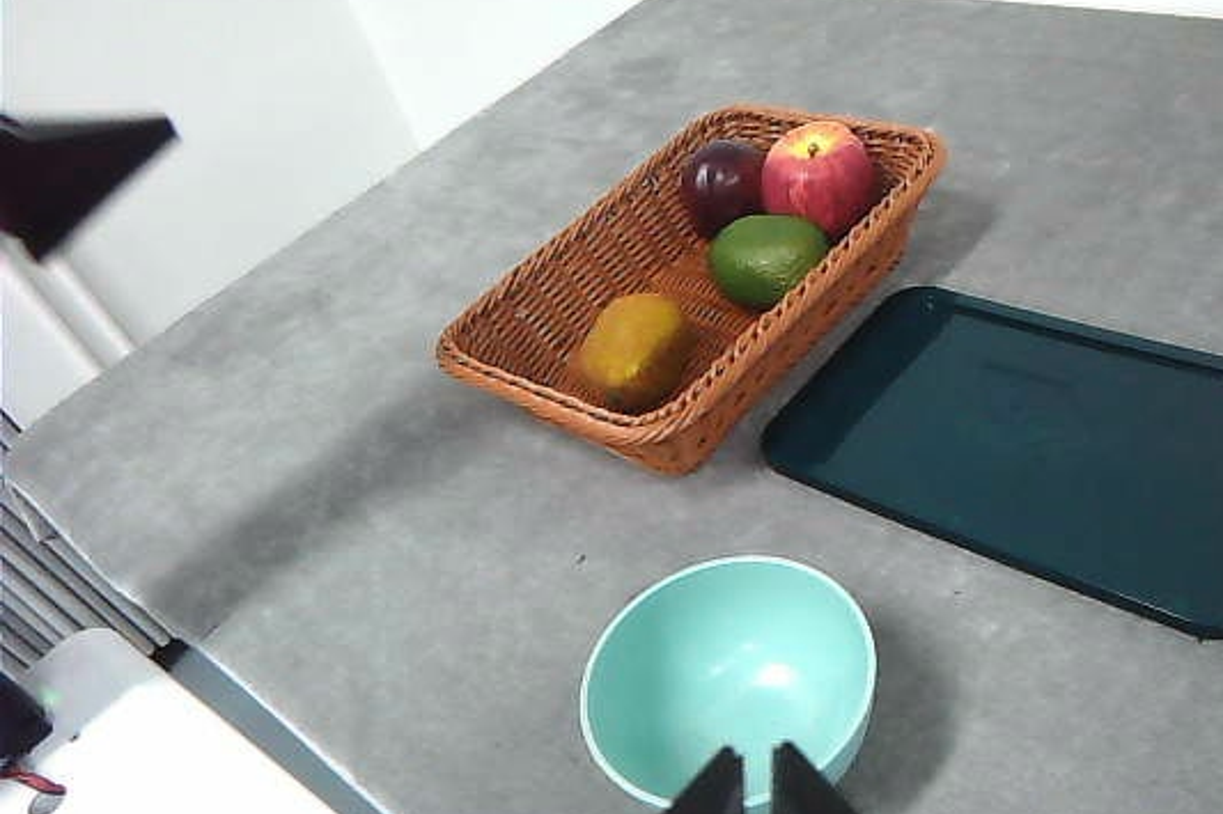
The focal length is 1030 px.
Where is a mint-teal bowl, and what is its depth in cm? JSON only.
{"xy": [733, 666], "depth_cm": 45.7}
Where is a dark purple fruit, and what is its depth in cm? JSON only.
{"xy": [723, 186], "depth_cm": 64.7}
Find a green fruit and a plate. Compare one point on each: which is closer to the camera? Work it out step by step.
Green fruit: pixel (767, 260), depth ≈ 59.8 cm
Plate: pixel (1068, 443), depth ≈ 51.8 cm
Depths: 51.8 < 59.8
Closer to the camera: plate
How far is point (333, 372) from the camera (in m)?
0.72
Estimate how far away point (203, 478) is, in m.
0.67
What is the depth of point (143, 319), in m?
1.41
